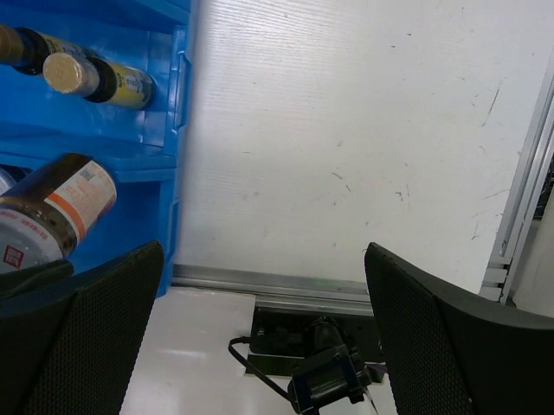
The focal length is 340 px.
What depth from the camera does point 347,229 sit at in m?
0.44

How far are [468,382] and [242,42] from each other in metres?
0.39

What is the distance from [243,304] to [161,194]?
0.19 m

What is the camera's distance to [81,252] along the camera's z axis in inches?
16.96

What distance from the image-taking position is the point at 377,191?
16.87 inches

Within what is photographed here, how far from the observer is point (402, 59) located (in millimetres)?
390

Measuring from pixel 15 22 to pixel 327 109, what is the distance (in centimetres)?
35.3

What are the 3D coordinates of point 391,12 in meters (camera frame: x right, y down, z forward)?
(0.129, -0.225, 0.377)

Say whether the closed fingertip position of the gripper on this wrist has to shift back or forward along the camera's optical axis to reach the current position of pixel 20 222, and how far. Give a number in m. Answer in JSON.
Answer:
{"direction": "forward", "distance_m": 0.070}

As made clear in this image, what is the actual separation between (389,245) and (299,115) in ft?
0.68

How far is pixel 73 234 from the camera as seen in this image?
0.800 ft

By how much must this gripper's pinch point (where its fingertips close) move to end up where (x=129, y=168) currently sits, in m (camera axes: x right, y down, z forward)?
(-0.128, -0.057, 0.157)

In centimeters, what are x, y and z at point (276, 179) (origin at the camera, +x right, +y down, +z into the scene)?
(-0.1, -4.1, 42.1)

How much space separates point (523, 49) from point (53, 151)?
51.2 centimetres

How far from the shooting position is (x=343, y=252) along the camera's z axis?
448mm

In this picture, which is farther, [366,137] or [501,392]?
[366,137]

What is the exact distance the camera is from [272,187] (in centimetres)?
42.3

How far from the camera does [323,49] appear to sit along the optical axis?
385 millimetres

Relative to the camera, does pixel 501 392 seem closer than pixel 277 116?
Yes

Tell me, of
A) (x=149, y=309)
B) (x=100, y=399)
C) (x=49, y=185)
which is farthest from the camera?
(x=49, y=185)

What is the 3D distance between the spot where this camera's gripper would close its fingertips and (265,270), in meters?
0.31

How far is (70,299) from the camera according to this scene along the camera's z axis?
0.09 metres

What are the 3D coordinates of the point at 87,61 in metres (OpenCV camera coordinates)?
(-0.144, -0.114, 0.254)

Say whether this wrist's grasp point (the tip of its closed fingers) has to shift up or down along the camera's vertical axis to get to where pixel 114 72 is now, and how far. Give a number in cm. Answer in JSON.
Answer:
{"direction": "up", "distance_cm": 13.8}

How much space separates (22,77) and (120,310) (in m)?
0.40

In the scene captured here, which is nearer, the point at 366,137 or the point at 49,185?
the point at 49,185

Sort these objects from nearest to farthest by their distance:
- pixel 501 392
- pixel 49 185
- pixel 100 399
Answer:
pixel 501 392 < pixel 100 399 < pixel 49 185
